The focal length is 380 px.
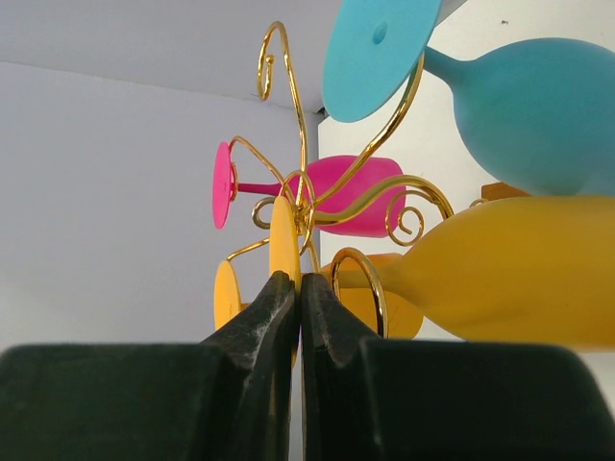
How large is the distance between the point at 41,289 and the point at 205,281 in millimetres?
295

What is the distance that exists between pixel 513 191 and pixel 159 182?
2.155ft

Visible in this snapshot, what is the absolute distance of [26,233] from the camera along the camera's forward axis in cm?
67.3

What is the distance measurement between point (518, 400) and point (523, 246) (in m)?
0.13

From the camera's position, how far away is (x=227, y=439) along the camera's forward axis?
0.101ft

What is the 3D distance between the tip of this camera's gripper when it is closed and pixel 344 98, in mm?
74

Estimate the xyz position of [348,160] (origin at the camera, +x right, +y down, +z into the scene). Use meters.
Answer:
(0.040, -0.062, 0.352)

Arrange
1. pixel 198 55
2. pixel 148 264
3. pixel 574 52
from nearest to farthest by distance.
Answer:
1. pixel 574 52
2. pixel 198 55
3. pixel 148 264

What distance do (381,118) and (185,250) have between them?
0.48m

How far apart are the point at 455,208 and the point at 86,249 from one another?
660 mm

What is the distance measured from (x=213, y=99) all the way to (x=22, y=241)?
47.9cm

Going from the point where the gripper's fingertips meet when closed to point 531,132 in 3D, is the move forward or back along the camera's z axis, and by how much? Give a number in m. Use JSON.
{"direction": "forward", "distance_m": 0.024}

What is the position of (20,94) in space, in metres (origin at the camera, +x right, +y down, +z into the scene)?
(-0.528, -0.247, 0.692)

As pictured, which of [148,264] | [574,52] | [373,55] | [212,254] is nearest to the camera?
[373,55]

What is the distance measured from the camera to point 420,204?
595 mm

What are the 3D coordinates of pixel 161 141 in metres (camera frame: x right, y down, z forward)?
(-0.306, -0.183, 0.802)

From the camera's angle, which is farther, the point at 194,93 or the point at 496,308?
the point at 194,93

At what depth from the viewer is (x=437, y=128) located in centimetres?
56.9

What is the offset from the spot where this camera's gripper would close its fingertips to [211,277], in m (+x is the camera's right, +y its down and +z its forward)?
(-0.200, 0.089, 0.670)

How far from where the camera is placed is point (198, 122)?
843 mm

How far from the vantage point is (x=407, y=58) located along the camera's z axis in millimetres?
127

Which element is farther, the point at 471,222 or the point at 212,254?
the point at 212,254

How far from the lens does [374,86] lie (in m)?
0.14

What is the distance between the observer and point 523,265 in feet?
0.45

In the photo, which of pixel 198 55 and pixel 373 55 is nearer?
pixel 373 55

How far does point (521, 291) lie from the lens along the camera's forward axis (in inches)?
5.44

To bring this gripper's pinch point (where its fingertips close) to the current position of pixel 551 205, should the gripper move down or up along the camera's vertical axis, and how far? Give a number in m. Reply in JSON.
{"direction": "up", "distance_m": 0.027}
